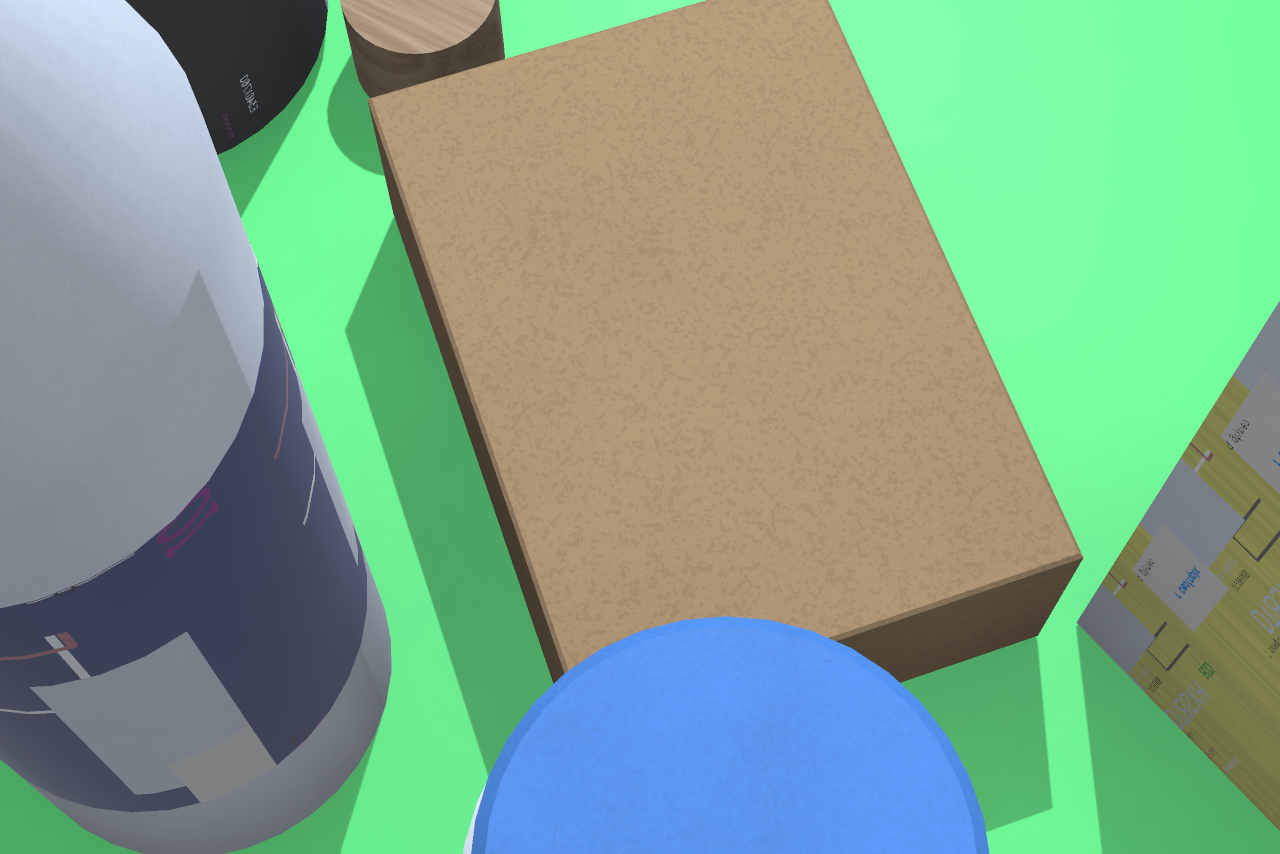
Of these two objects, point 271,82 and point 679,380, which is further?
point 271,82

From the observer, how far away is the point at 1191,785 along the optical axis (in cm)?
39.9

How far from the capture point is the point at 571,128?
15.83 inches

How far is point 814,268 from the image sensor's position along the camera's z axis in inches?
15.34

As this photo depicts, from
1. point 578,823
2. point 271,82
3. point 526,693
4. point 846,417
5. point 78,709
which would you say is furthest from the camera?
point 271,82

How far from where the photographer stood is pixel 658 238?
392 mm

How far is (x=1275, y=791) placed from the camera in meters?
0.38

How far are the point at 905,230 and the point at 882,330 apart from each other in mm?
22

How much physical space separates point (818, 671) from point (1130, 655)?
0.15m

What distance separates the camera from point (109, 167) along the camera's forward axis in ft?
0.72

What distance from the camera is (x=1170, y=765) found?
40.1cm

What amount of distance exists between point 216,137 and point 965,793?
0.25 metres

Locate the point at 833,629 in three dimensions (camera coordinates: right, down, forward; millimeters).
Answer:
(34, 36, 361)

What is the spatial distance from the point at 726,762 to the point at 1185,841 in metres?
0.16

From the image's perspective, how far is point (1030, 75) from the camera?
463mm

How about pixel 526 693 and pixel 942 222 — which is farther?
pixel 942 222

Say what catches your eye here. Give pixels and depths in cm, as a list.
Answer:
- box (718,344): 38.3 cm

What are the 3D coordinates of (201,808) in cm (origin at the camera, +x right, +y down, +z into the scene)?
(-7.7, 6.7, 36.1)
